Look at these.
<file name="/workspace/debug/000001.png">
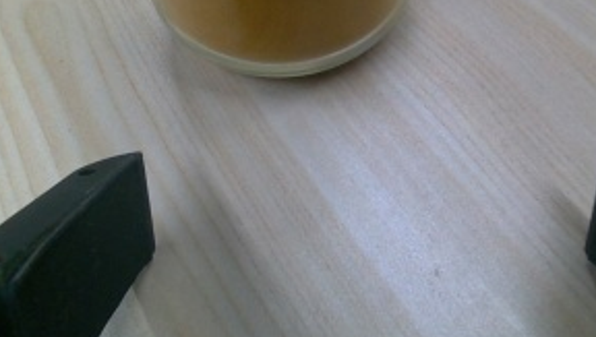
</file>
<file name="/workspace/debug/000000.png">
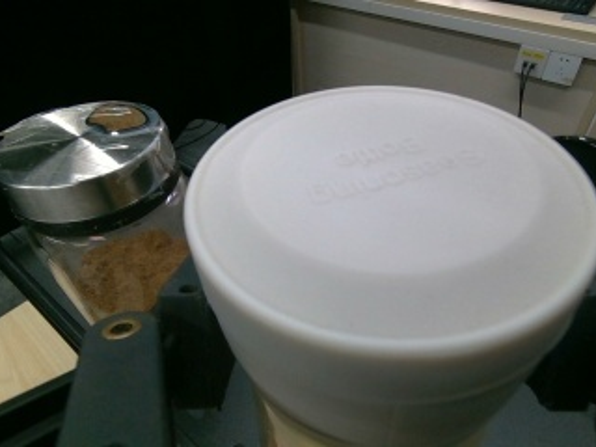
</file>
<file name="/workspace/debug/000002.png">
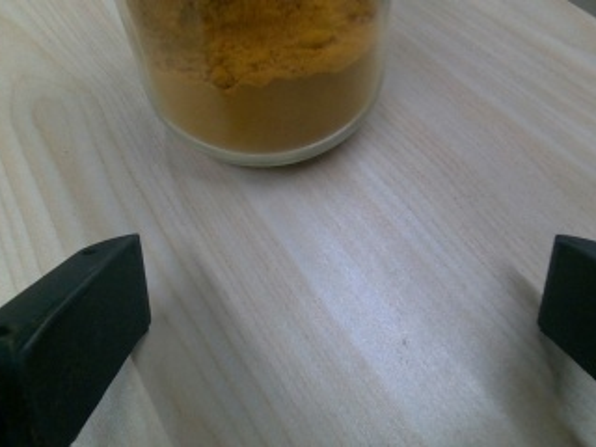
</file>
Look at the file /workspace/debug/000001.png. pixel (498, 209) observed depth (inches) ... 5.1
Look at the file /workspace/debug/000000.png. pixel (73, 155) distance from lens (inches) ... 4.8
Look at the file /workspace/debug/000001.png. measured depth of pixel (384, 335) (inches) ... 4.6
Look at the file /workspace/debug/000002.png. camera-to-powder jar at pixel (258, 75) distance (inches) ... 4.7
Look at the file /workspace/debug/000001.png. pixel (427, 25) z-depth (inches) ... 6.3
